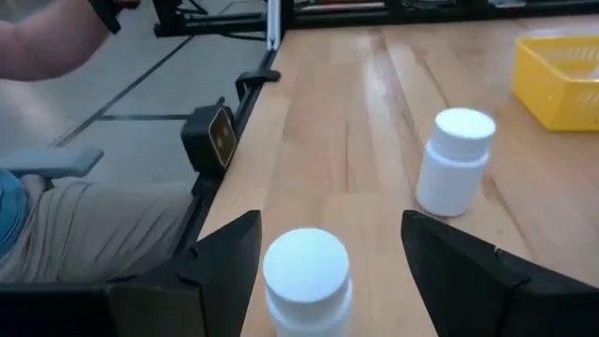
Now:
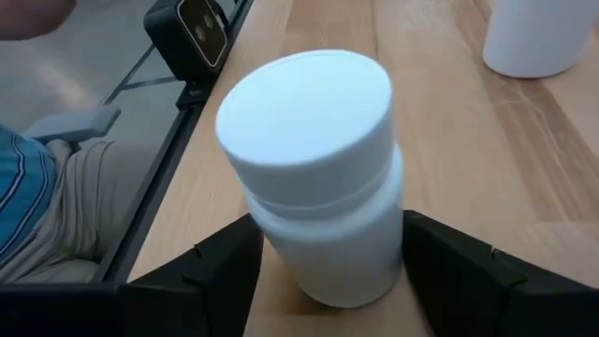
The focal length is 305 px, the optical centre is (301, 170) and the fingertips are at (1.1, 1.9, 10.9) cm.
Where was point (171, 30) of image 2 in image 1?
[201, 141]
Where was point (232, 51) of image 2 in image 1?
[237, 149]
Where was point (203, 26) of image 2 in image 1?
[222, 135]
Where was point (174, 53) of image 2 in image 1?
[197, 154]
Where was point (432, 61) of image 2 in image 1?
[383, 189]
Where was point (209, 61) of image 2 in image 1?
[223, 162]
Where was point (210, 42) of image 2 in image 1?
[224, 147]
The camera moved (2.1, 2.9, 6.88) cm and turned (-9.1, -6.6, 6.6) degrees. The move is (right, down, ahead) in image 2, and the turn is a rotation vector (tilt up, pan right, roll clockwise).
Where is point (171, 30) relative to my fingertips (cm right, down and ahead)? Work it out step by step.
Same point in image 1: (201, 141)
Lens distortion: small
Corrected for the turn = (201, 141) rotated by (9.1, 6.6, -6.6) degrees = (231, 102)
Disparity in y = 102 - 30 = 72 px
Pixels from centre = 102 - 170 = -68 px
Depth = (focal length × move down - pixels from centre × move ahead) / disparity = (305 × 2.9 - (-68) × 6.88) / 72 = (884.5 - (-467.84)) / 72 = 1352.34 / 72 = 18.8 cm
Right of the camera ≈ -8.1 cm
Down from the camera ≈ -8.8 cm
From the fingertips = (right, down, depth) - fingertips = (-8.1, -8.8, 18.8) - (1.1, 1.9, 10.9) = (-9.2, -10.7, 7.9) cm
Between the fingers? no
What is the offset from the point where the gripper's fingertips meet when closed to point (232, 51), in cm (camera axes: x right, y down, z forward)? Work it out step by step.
Same point in image 1: (237, 149)
Lens distortion: small
Corrected for the turn = (237, 149) rotated by (9.1, 6.6, -6.6) degrees = (267, 106)
Disparity in y = 106 - 51 = 55 px
Pixels from centre = 106 - 170 = -64 px
Depth = (focal length × move down - pixels from centre × move ahead) / disparity = (305 × 2.9 - (-64) × 6.88) / 55 = (884.5 - (-440.32)) / 55 = 1324.82 / 55 = 24.1 cm
Right of the camera = (x - centre x) × depth / focal length = (232 - 301) × 24.1 / 305 = -5.5 cm
Down from the camera = (y - centre y) × depth / focal length = (51 - 170) × 24.1 / 305 = -9.4 cm
From the fingertips = (right, down, depth) - fingertips = (-5.5, -9.4, 24.1) - (1.1, 1.9, 10.9) = (-6.6, -11.3, 13.2) cm
Between the fingers? no
